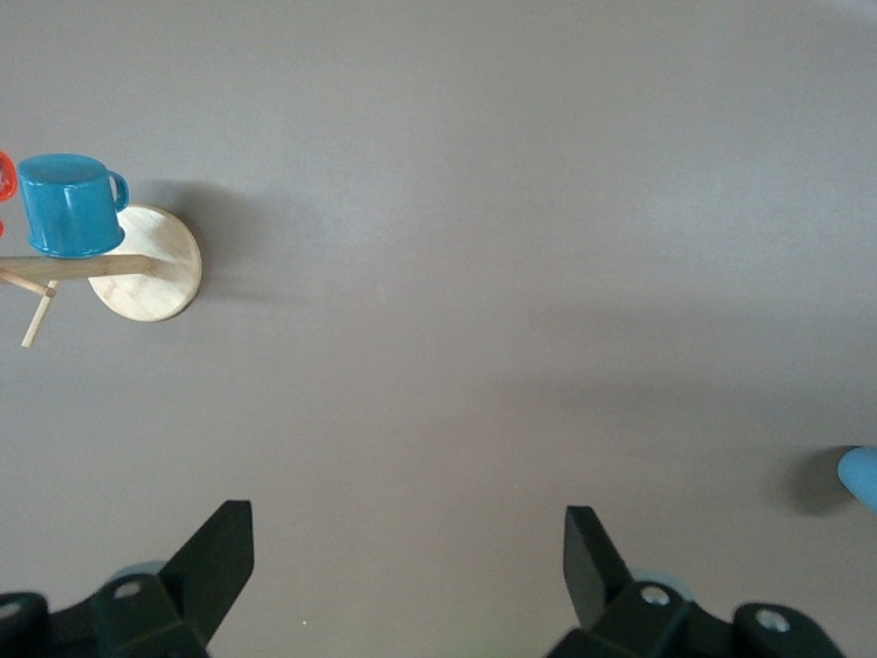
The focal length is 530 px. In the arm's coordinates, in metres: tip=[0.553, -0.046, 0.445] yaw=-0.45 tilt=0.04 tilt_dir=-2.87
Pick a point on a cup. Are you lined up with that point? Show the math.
Cup: pixel (71, 202)
Spot straight below the gripper: (445, 345)
Error right in the image ≈ -0.307 m
Error up in the image ≈ 0.147 m
Image right, in the arm's axes = (cos(yaw), sin(yaw)) = (cos(-0.45), sin(-0.45)) = (0.900, -0.435)
Image up, in the arm's axes = (-sin(yaw), cos(yaw)) = (0.435, 0.900)
Move = error right * image right + error up * image up = -0.307 * (0.900, -0.435) + 0.147 * (0.435, 0.900) = (-0.212, 0.266) m
New position = tip + move = (0.553, -0.046) + (-0.212, 0.266) = (0.341, 0.220) m
Distance to move = sqrt((-0.212)^2 + 0.266^2) = 0.340 m
Lined up (within 0.02 m)? 0.340 >= 0.02, so no
